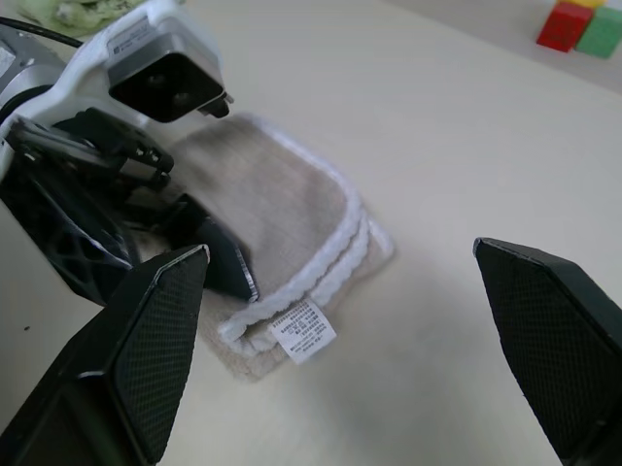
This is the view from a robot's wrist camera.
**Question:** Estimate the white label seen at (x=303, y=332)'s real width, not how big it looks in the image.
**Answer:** 1.1 inches

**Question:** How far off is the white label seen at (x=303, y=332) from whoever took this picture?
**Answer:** 8.4 inches

